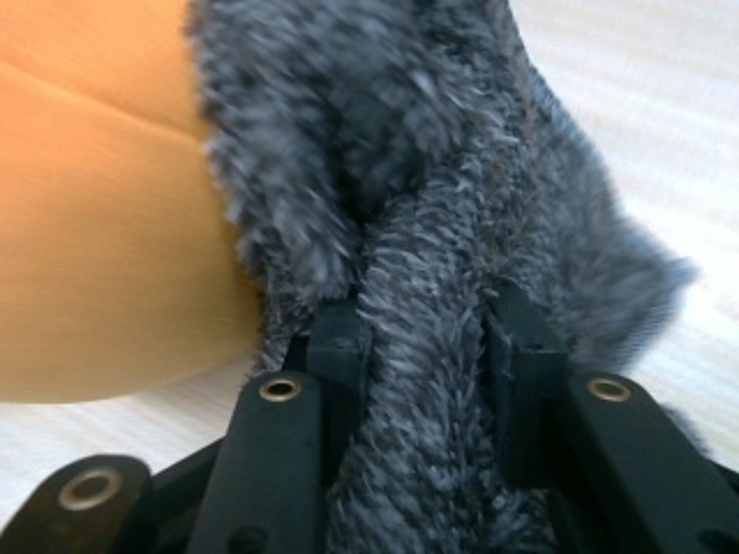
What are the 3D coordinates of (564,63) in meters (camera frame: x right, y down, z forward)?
(0.069, -0.076, 0.176)

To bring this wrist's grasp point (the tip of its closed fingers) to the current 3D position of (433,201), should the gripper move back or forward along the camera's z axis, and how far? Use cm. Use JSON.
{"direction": "back", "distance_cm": 2.6}

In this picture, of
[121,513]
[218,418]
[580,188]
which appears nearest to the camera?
[121,513]

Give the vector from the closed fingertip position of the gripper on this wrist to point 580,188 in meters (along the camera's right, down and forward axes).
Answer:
(0.040, -0.027, 0.004)

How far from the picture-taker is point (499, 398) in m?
0.08

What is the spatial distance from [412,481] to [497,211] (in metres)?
0.05

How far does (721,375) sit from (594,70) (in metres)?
0.11

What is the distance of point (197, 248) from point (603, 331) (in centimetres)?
9.0

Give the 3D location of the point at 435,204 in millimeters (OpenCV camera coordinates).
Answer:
(11, -13, 86)

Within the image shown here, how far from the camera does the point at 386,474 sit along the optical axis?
0.240ft

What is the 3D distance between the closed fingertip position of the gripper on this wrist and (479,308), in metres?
0.03

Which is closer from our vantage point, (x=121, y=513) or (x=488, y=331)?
(x=121, y=513)

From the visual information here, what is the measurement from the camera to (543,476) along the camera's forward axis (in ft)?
0.25

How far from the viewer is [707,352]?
0.452 ft

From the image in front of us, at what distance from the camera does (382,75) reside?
0.08 meters

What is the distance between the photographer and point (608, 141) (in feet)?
0.54

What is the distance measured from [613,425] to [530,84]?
7.2cm

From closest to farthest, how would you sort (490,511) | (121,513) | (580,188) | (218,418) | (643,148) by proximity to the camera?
(121,513) → (490,511) → (580,188) → (218,418) → (643,148)

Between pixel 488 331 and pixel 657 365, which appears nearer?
pixel 488 331

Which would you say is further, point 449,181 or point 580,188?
point 580,188

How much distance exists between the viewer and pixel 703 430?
13.1cm

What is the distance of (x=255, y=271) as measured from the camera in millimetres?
90

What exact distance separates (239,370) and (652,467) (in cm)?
10.6

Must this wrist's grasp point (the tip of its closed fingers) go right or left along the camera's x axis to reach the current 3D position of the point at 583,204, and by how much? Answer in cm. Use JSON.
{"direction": "right", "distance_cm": 4.0}

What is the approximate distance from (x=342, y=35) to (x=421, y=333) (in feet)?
0.16

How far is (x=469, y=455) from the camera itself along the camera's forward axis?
0.08 meters

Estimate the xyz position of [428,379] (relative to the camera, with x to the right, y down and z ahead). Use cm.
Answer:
(0.9, 1.6, 7.7)
